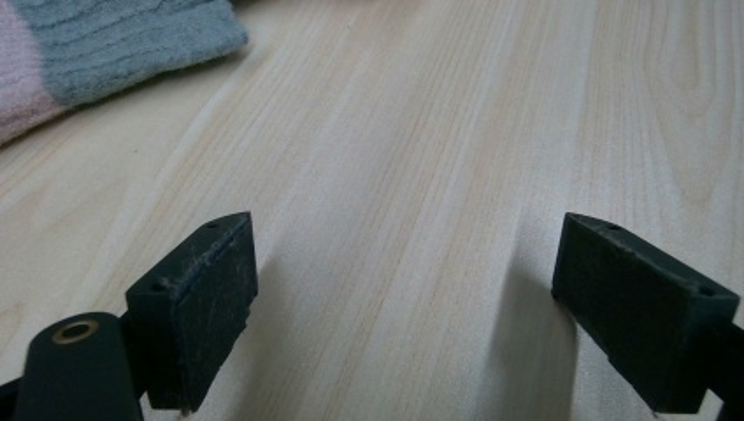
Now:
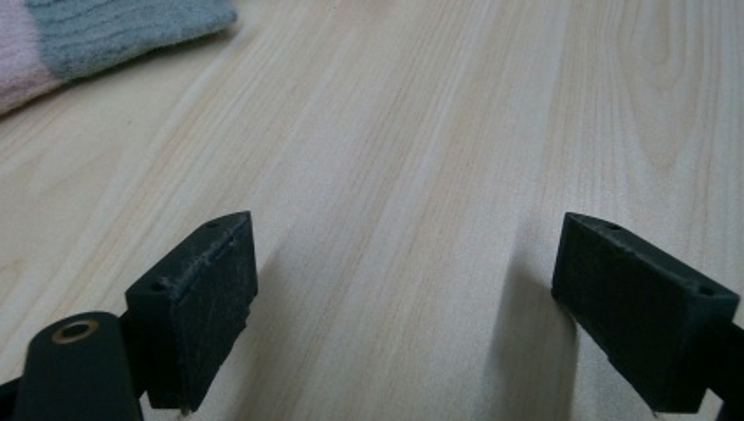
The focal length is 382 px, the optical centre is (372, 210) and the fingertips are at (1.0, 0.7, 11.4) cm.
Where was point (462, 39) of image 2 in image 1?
[482, 61]
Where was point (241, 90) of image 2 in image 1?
[252, 116]
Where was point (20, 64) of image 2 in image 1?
[22, 91]
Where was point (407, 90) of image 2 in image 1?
[427, 116]
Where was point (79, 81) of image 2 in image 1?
[84, 107]
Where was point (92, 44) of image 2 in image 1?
[97, 70]
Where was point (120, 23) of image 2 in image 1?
[127, 46]
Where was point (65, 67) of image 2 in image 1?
[70, 94]
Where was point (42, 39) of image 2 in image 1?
[46, 64]
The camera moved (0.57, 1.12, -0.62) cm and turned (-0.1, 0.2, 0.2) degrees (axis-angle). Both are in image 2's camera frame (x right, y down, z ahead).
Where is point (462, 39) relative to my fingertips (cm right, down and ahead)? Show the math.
Same point in image 1: (482, 61)
Lens distortion: small
Without the rotation = (482, 61) rotated by (0.1, -0.2, -0.2) degrees = (480, 60)
Parallax in y = 60 − 39 = 21 px
Pixels from centre = 60 − 210 = -150 px
Depth = (focal length × move down − pixels from centre × move ahead) ÷ parallax = (382 × 1.12 − (-150) × (-0.62)) ÷ 21 = (427.84 − 93) ÷ 21 = 334.84 ÷ 21 = 15.9 cm
Right of the camera = (x − centre x) × depth ÷ focal length = (462 − 372) × 15.9 ÷ 382 = 3.7 cm
Down from the camera = (y − centre y) × depth ÷ focal length = (39 − 210) × 15.9 ÷ 382 = -7.1 cm
Offset = (right, down, depth) − fingertips = (3.7, -7.1, 15.9) − (1.0, 0.7, 11.4) = (2.7, -7.8, 4.5) cm
Would the fingertips close on that exact spot? no
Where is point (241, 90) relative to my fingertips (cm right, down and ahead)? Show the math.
Same point in image 1: (252, 116)
Lens distortion: small
Without the rotation = (252, 116) rotated by (0.1, -0.2, -0.2) degrees = (250, 116)
Parallax in y = 116 − 90 = 26 px
Pixels from centre = 116 − 210 = -94 px
Depth = (focal length × move down − pixels from centre × move ahead) ÷ parallax = (382 × 1.12 − (-94) × (-0.62)) ÷ 26 = (427.84 − 58.28) ÷ 26 = 369.56 ÷ 26 = 14.2 cm
Right of the camera = (x − centre x) × depth ÷ focal length = (241 − 372) × 14.2 ÷ 382 = -4.9 cm
Down from the camera = (y − centre y) × depth ÷ focal length = (90 − 210) × 14.2 ÷ 382 = -4.5 cm
Offset = (right, down, depth) − fingertips = (-4.9, -4.5, 14.2) − (1.0, 0.7, 11.4) = (-5.9, -5.2, 2.8) cm
Would the fingertips close on that exact spot? no
